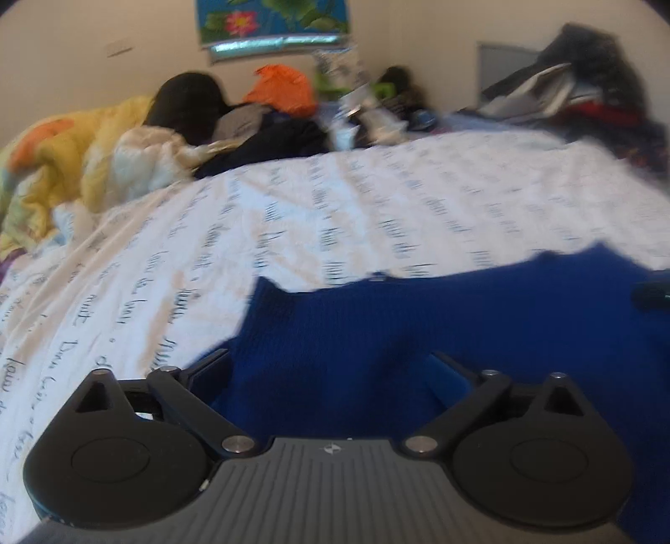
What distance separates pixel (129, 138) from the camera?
50.9 centimeters
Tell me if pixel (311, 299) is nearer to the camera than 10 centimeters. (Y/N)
N
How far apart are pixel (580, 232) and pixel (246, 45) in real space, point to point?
217.1 centimeters
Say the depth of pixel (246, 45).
159.4 centimeters
